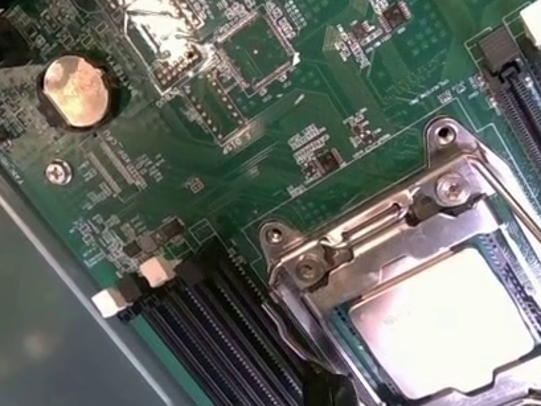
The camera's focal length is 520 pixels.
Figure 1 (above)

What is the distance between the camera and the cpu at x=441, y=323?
approximately 151 mm
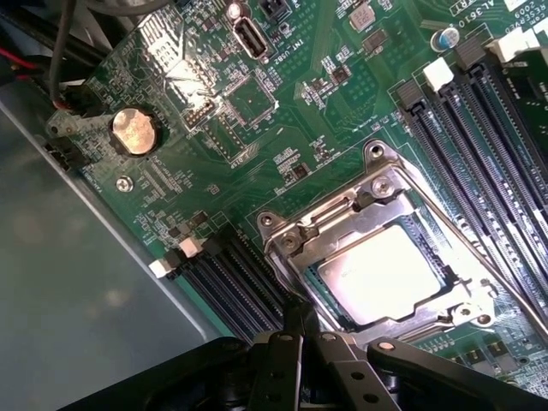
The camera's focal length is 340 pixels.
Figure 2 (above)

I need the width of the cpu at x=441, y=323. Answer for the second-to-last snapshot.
approximately 43 mm
